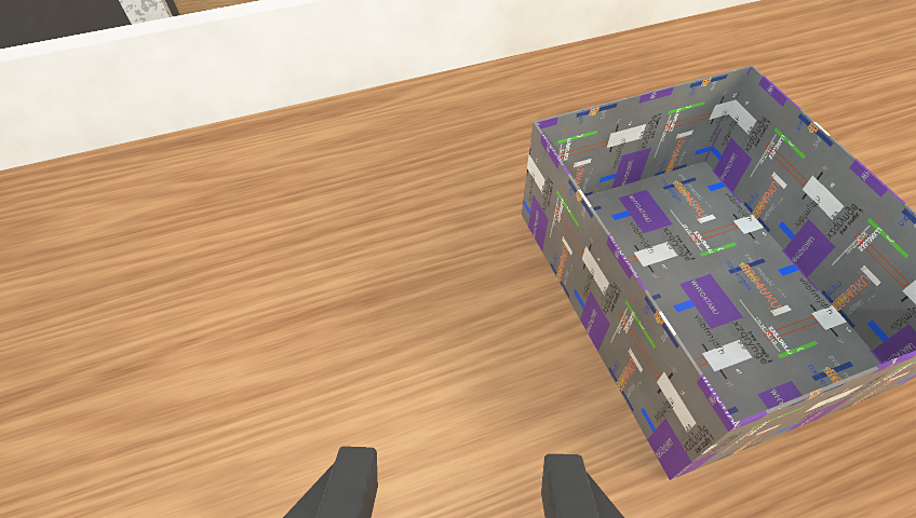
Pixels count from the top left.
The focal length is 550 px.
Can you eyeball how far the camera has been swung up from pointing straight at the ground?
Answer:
Around 35 degrees.
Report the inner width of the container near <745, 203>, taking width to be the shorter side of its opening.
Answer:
Around 185 millimeters.
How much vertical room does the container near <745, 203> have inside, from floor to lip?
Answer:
Around 103 millimeters.
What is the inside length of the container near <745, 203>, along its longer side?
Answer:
Around 233 millimeters.
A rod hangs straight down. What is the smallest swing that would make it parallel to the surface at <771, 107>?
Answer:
Around 0 degrees.
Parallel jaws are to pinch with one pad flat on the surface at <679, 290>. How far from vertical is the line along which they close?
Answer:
Around 0 degrees.
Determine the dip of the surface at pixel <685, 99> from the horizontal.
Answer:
Around 90 degrees.
